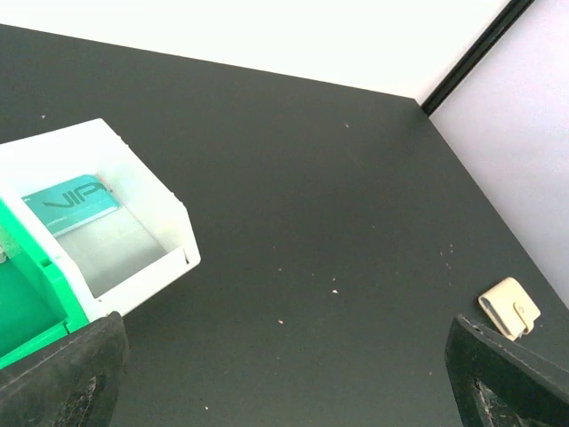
| camera-to-tan card holder near <509, 307> distance | 57 cm. |
| depth at the black table near <333, 290> | 46 cm. |
| the point at <335, 309>-the point at <133, 373> closer to camera | The point at <133, 373>. |
